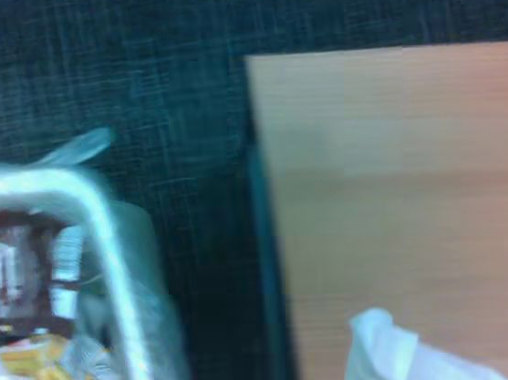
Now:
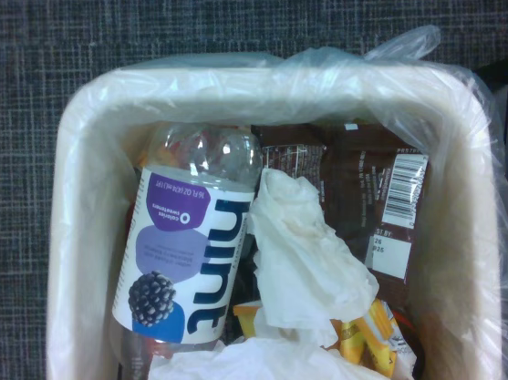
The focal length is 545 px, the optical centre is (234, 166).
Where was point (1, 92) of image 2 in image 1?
out of view
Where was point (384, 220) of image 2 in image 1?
[59, 277]
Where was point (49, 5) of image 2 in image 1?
out of view
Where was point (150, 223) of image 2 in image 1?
out of view
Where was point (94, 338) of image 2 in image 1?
out of view
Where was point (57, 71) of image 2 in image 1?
out of view
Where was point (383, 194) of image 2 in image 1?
[57, 257]
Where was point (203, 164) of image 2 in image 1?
out of view
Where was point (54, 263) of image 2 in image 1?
out of view
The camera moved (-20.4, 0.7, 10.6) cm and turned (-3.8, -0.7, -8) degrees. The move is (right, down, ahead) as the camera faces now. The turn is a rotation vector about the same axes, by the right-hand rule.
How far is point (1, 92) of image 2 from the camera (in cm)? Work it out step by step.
Same point in image 1: out of view, so can't triangulate
Depth: about 59.1 cm
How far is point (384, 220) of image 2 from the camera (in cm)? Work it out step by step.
Same point in image 1: (59, 277)
Lens distortion: small
Corrected for the turn = (59, 277) rotated by (3.8, 0.7, 8) degrees = (57, 215)
Disparity in x = 57 - 384 = -327 px
Pixels from centre = 57 - 234 = -177 px
Depth = (focal length * move right - pixels from centre * move ahead) / disparity = (545 * (-20.4) - (-177) * 10.6) / (-327) = (-11118 - (-1876.2)) / (-327) = -9241.8 / (-327) = 28.3 cm
